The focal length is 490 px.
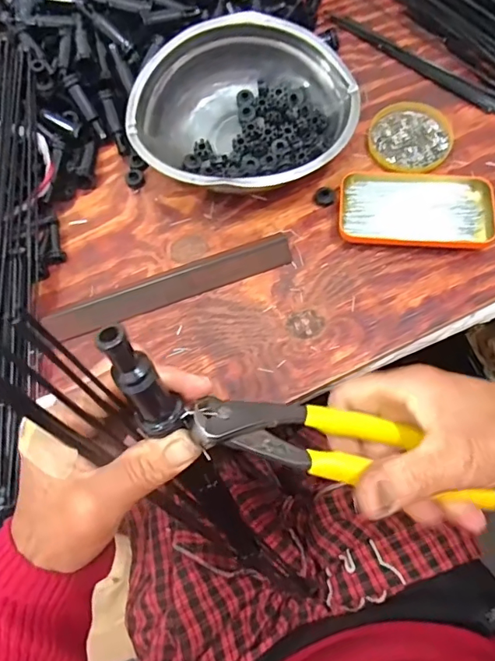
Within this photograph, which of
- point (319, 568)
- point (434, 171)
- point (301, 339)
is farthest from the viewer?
point (319, 568)

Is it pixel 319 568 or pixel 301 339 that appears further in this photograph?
pixel 319 568

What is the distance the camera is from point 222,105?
1.755 ft

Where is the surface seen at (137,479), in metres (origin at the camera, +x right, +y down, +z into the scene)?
(-0.052, 0.070, 0.230)

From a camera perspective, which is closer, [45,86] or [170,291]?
[170,291]

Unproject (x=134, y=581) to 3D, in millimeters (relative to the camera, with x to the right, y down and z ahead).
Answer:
(-138, 306, 593)

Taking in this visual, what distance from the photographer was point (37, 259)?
0.473 metres

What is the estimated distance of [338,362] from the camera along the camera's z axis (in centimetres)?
44.0

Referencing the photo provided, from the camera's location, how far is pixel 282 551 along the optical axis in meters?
0.539

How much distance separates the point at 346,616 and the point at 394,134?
0.499m

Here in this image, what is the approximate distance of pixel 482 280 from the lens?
45.6cm

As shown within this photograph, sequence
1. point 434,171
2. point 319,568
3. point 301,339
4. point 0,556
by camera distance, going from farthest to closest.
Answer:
1. point 319,568
2. point 434,171
3. point 301,339
4. point 0,556

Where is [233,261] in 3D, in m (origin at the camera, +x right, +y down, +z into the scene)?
(-0.014, -0.065, 0.462)

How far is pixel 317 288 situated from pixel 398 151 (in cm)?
17.8

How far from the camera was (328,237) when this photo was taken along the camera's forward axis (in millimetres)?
482

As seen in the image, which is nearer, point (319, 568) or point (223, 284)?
point (223, 284)

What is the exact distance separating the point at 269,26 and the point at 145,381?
1.413ft

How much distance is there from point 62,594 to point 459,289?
0.398m

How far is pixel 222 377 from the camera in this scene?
43.6 centimetres

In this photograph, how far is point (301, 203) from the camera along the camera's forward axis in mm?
497

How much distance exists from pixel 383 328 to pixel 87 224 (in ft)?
1.033

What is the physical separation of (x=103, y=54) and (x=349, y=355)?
1.383 ft

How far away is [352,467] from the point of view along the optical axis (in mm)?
239
